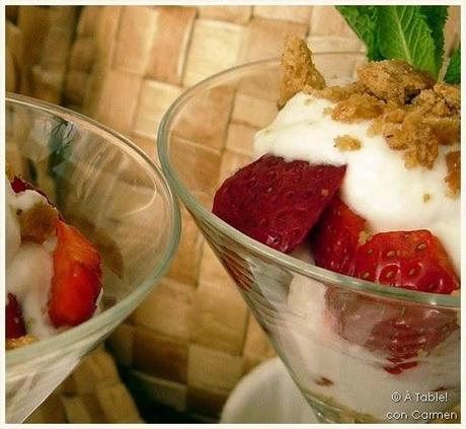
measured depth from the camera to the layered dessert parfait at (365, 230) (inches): 12.1
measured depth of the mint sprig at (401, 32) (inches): 13.2
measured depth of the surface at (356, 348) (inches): 12.1
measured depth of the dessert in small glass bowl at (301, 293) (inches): 11.8
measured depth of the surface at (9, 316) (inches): 11.3
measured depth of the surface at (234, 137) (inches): 15.0
